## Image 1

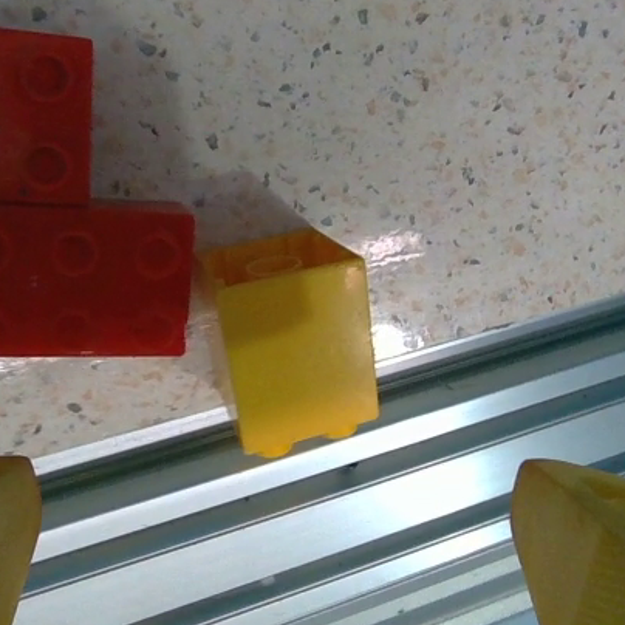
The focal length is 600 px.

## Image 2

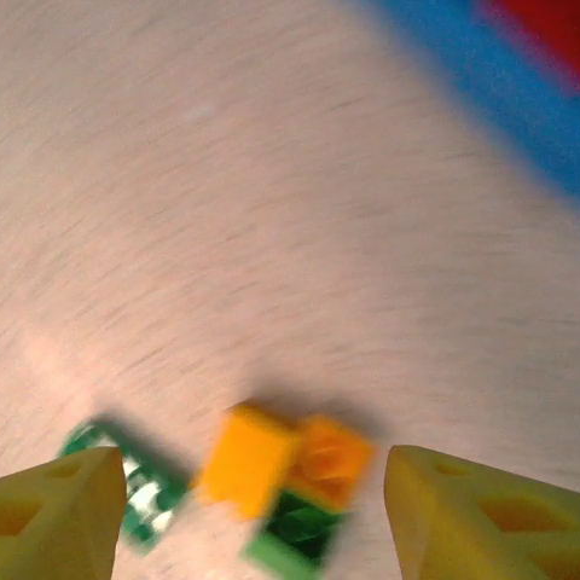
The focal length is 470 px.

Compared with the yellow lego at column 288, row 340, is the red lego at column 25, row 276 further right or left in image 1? left
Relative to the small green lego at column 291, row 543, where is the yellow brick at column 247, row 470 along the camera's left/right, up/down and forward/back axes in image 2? left 2.0 centimeters; up 3.3 centimeters; back 0.2 centimeters
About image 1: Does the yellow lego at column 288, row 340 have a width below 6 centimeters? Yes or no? yes
